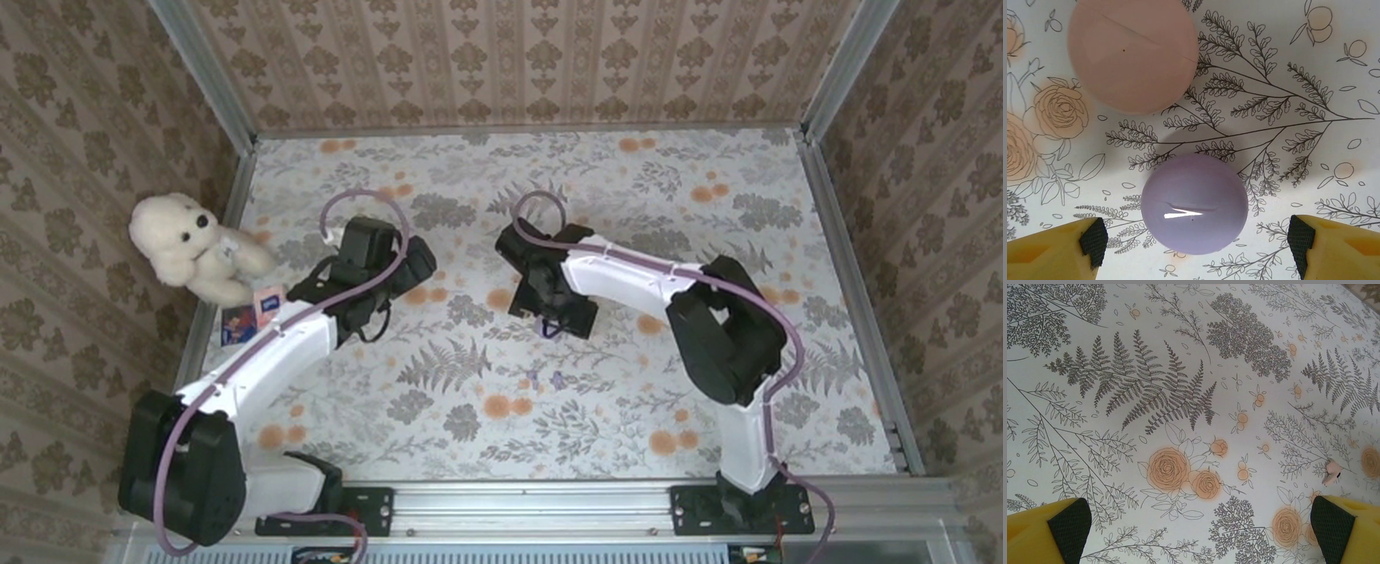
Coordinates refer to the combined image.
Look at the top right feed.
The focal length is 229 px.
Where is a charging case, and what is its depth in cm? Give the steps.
Position in the image: (1195, 204)
Opposite edges: (1140, 204), (1247, 204)
Size in pixels = 1247 - 1140 = 107 px
Real size: about 5.0 cm
Distance = focal length * real size / size in pixels = 229 * 5.0 / 107 = 10.7 cm
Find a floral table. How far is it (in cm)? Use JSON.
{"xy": [1333, 88], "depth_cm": 9.8}
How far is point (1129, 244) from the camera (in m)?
0.130
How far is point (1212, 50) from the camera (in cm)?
9.6
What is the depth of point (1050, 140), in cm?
11.3
